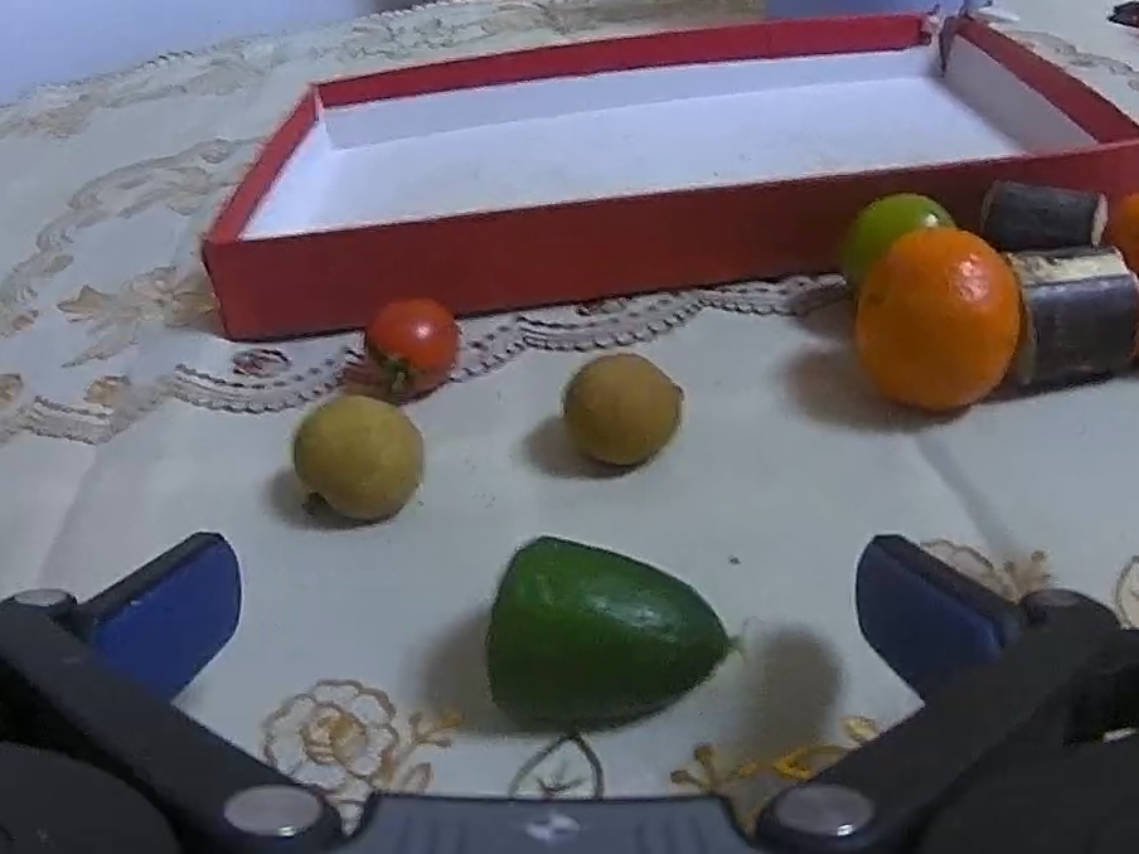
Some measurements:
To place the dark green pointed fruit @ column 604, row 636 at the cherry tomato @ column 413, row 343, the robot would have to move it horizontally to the left in the image.
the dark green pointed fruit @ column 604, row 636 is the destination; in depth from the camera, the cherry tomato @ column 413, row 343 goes closer
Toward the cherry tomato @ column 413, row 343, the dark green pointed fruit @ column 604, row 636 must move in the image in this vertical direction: up.
